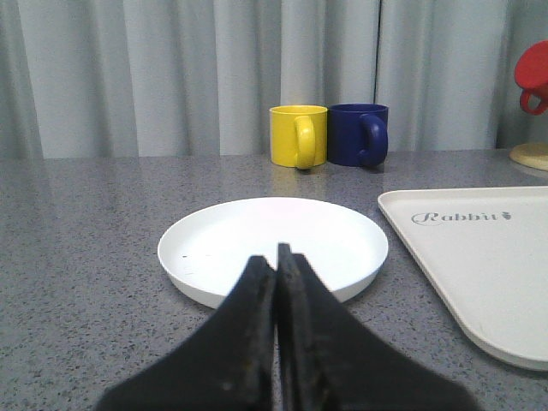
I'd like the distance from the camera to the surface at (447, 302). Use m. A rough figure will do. 0.27
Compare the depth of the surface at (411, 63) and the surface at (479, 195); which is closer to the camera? surface at (479, 195)
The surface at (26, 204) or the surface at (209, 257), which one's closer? surface at (209, 257)
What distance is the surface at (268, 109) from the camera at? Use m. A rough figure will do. 0.71
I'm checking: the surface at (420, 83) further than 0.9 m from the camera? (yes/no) no
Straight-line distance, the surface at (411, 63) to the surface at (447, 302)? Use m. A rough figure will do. 0.49
